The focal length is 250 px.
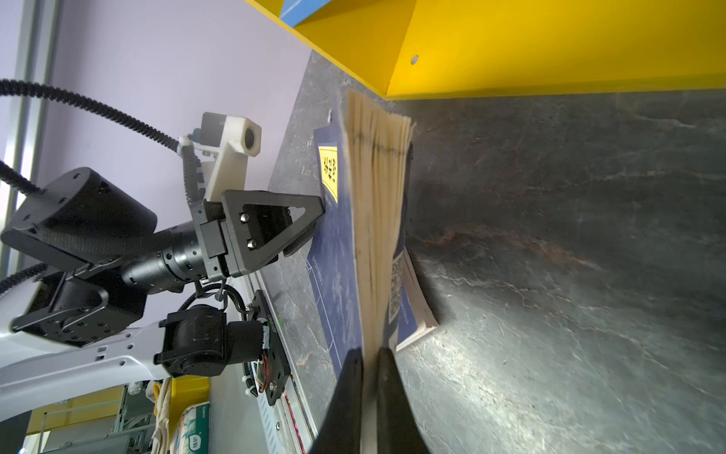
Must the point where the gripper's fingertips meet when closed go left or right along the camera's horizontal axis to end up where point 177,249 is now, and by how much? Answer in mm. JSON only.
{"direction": "left", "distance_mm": 175}

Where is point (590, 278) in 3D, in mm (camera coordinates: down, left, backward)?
(32, -130, -147)

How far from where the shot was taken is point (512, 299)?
0.18 m

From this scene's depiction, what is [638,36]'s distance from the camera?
14.1cm

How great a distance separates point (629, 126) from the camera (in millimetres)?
146

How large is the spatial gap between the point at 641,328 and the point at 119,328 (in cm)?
40.1

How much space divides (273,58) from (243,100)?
108mm

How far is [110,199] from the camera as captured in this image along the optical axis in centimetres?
20.4

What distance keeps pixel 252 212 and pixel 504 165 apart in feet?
0.68

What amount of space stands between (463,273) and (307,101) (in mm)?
466

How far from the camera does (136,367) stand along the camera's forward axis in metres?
0.33

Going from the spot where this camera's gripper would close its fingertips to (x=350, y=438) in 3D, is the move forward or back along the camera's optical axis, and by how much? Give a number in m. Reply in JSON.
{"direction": "back", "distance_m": 0.037}

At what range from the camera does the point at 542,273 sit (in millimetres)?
165

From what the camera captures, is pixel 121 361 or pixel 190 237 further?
pixel 121 361

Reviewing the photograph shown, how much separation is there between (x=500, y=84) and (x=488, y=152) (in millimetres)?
49

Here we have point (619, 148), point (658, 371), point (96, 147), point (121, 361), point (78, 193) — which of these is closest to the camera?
point (658, 371)

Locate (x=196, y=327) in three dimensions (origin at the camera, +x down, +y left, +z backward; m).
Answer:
(0.148, 0.249, -0.372)

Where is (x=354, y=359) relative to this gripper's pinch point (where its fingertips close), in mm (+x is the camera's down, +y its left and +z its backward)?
(-7, 3, 10)

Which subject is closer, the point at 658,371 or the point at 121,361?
the point at 658,371

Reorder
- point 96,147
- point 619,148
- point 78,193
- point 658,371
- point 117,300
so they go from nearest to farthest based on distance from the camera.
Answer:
point 658,371 < point 619,148 < point 78,193 < point 117,300 < point 96,147

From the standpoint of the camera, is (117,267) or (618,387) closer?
(618,387)

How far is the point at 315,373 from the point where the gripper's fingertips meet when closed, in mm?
286

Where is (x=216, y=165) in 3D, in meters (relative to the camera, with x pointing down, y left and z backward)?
(-0.047, 0.139, -0.236)

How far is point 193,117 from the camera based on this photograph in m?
0.53

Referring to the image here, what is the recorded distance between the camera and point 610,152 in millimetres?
150

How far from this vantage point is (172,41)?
473mm

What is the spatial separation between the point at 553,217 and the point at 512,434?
0.13m
